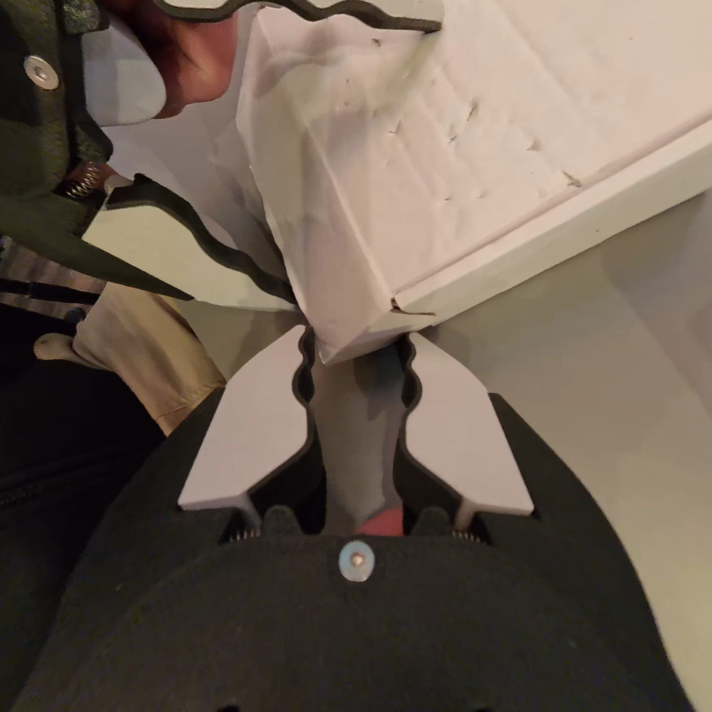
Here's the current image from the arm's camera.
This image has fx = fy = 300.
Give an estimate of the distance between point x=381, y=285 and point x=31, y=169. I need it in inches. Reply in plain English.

4 inches or so.

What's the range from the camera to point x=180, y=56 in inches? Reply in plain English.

Depth: 4 inches.

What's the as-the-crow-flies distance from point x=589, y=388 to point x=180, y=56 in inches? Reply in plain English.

Best guess: 8 inches.

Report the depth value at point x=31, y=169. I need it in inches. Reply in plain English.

3 inches.

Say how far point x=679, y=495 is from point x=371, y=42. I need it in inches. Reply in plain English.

Approximately 8 inches.

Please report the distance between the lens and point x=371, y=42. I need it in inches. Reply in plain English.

It's 4 inches away.

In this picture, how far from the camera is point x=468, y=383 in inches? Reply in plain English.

Looks like 4 inches.

